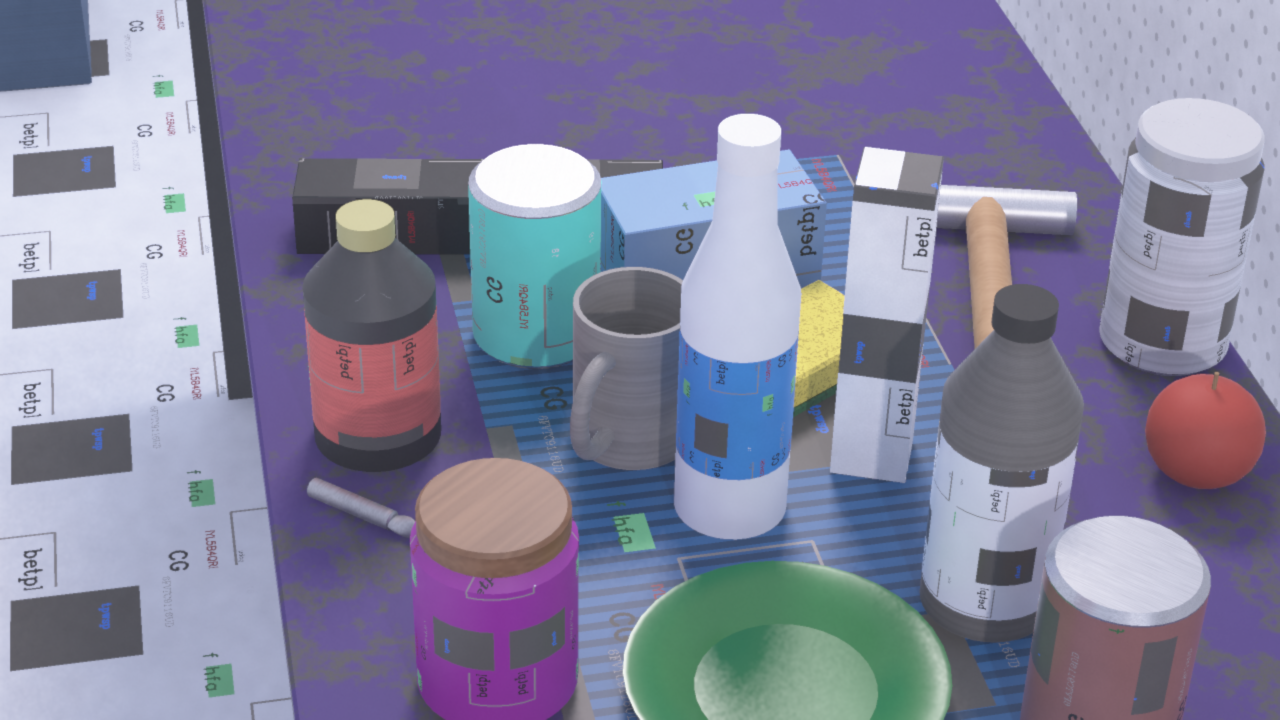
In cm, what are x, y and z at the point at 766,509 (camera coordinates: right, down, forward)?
(6.6, 7.8, 124.7)

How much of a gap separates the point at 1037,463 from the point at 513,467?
24.7 cm

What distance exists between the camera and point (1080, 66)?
7.025ft

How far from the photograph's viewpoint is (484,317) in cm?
135.8

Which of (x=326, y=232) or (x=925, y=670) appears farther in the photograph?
(x=326, y=232)

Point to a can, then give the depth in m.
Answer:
[531, 251], 1.315 m

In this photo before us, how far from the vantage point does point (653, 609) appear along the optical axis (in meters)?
1.184

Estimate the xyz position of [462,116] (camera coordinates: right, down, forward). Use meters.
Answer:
(-0.119, -0.163, 1.595)

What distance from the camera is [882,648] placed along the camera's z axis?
3.852 feet

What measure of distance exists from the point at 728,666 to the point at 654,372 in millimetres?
173

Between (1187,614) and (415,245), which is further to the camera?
(415,245)

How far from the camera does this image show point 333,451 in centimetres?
129.2

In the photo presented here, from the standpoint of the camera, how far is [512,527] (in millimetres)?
1082

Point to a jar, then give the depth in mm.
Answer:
(495,592), 1076 mm

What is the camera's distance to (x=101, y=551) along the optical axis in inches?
90.32

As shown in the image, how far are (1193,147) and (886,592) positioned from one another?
1.009 feet

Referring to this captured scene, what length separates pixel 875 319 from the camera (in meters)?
1.232

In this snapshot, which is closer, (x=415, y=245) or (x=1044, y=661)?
(x=1044, y=661)

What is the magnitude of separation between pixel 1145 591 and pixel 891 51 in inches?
27.42
